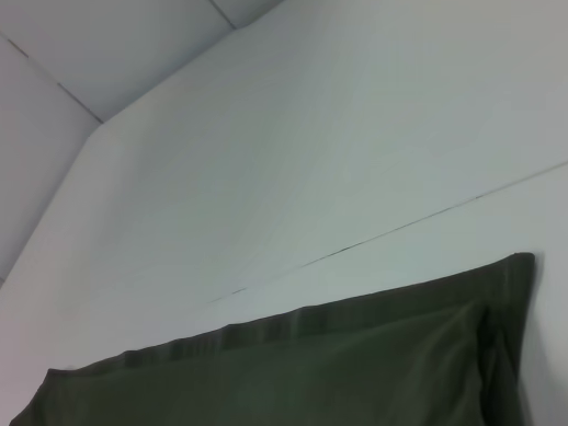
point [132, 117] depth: 1.182 m
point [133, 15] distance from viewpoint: 1.120 m
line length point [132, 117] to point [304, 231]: 0.708 m
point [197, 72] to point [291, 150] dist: 0.463 m
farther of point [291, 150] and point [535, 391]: point [291, 150]
